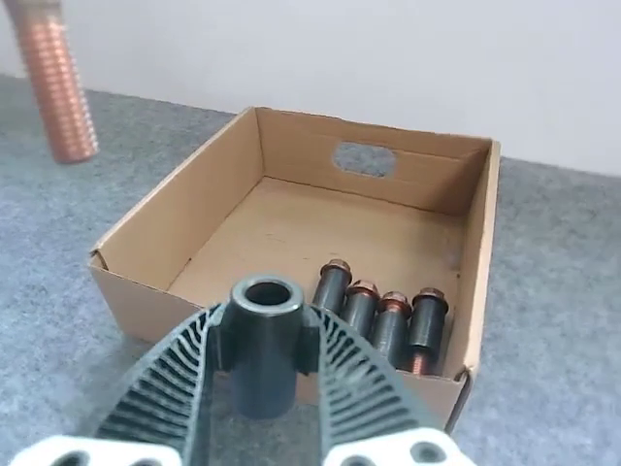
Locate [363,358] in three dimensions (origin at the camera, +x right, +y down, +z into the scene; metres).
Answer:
(0.011, 0.029, 0.100)

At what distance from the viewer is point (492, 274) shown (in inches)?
11.89

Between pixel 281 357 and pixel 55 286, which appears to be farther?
pixel 55 286

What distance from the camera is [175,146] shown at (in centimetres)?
45.1

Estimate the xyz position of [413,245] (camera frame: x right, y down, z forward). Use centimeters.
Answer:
(7.2, 0.9, 32.6)

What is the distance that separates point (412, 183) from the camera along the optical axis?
34.5cm

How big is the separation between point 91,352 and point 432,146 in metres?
0.261

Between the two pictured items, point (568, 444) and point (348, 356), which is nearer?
point (348, 356)

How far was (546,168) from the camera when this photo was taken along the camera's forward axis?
1.310 feet

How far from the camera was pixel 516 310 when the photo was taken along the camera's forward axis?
0.277 meters

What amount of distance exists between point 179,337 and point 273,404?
0.034 metres

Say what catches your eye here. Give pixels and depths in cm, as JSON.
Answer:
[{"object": "sleeve", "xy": [263, 346], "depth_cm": 11.0}, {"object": "cardboard box", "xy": [218, 189], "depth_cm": 32.9}]

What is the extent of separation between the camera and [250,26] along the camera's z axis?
16.91 inches

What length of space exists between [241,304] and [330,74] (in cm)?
36.5

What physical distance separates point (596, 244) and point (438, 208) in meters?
0.115

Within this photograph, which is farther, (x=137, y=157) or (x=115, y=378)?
(x=137, y=157)

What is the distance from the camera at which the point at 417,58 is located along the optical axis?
38.4 centimetres

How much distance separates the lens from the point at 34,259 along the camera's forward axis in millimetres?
318
